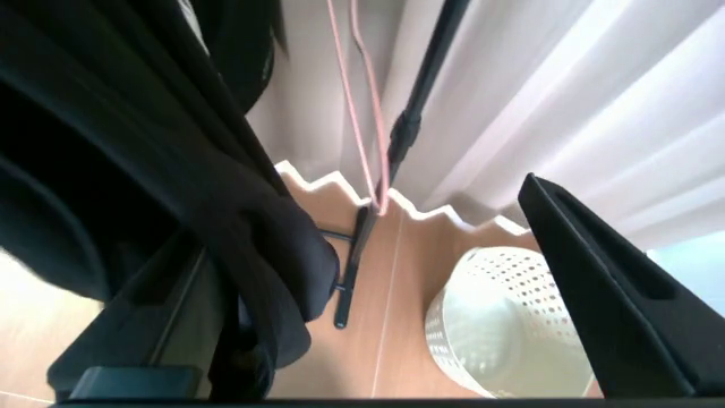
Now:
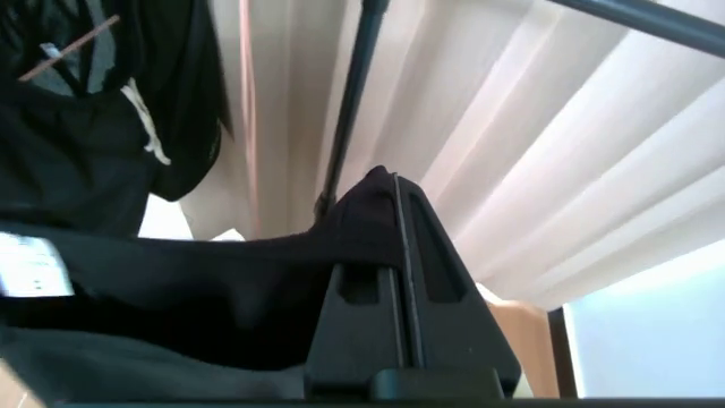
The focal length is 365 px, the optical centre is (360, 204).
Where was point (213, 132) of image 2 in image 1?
[266, 45]
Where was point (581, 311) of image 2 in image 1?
[669, 259]
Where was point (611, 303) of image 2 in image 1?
[712, 252]
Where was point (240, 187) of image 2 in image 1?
[294, 114]
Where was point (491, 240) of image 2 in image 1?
[576, 177]
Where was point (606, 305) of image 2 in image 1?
[705, 254]
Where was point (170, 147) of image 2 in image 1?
[219, 61]
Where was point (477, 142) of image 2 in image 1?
[588, 51]
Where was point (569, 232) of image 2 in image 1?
[681, 169]
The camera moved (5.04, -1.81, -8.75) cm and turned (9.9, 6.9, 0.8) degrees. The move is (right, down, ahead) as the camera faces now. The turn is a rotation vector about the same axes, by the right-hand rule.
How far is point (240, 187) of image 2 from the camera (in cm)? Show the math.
Same point in image 1: (294, 114)
Lens distortion: small
Without the rotation = (294, 114) rotated by (-9.9, -6.9, -0.8) degrees = (249, 178)
Shift in x = 249 - 240 = 9 px, too small to triangulate
Estimated depth ≈ 100.4 cm
